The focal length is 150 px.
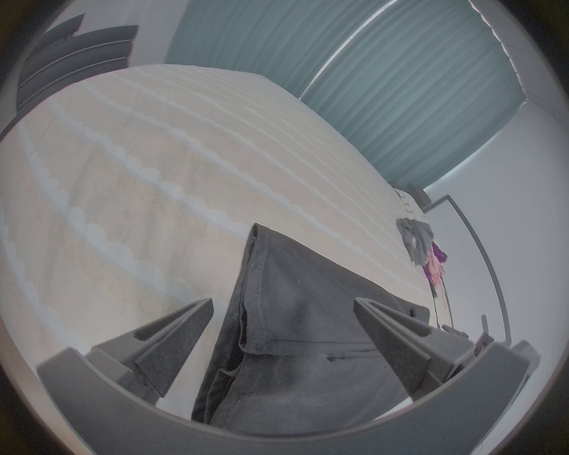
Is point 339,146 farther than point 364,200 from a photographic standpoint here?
Yes

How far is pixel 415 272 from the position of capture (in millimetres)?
503

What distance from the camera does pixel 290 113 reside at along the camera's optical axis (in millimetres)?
502

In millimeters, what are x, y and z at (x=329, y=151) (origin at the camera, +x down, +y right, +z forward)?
(-265, 157, 487)

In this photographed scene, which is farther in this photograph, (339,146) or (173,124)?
(339,146)

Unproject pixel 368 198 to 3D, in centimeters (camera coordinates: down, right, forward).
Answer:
(-10.0, 29.1, 48.3)

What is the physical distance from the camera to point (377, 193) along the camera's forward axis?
2.031ft

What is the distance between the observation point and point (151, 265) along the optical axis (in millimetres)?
92

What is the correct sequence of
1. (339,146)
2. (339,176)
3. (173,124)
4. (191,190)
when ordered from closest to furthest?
(191,190), (173,124), (339,176), (339,146)

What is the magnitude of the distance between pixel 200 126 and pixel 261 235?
0.656ft

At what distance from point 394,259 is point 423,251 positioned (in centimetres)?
25.6

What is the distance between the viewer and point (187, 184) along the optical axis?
0.14m

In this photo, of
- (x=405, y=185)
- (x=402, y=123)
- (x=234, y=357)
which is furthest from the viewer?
(x=405, y=185)

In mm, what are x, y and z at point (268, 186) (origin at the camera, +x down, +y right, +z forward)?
(-59, -22, 215)

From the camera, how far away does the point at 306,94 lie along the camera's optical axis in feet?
3.40

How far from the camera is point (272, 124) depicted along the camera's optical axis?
33.9cm

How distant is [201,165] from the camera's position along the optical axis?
16.5 centimetres

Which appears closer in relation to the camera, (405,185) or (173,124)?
(173,124)

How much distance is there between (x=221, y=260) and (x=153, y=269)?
0.06 m

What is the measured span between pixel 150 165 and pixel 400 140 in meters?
1.76

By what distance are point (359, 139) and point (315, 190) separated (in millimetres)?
1348

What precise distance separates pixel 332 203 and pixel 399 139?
1491 mm

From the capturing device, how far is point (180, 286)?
0.10 m
